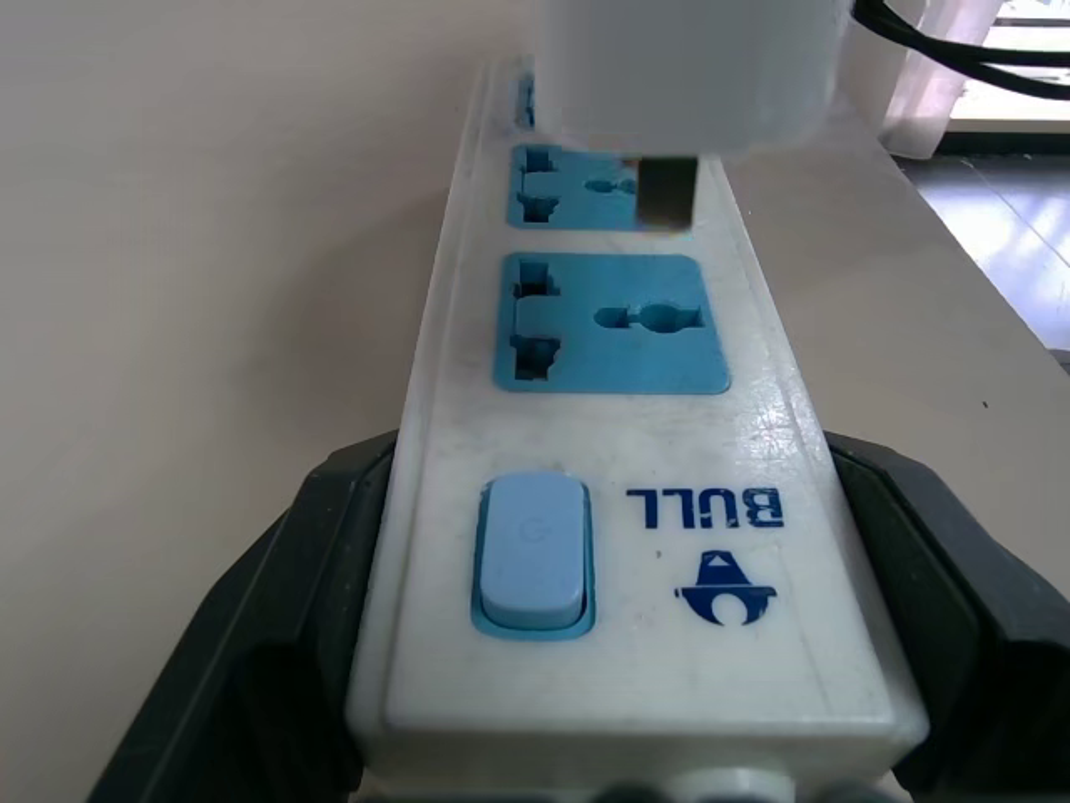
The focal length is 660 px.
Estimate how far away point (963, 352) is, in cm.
14.8
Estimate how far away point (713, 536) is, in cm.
7.4
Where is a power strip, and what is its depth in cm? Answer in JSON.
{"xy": [738, 664], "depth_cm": 6.4}
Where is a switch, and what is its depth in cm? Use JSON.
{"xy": [532, 561], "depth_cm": 6.9}
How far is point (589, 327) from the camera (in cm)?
9.8
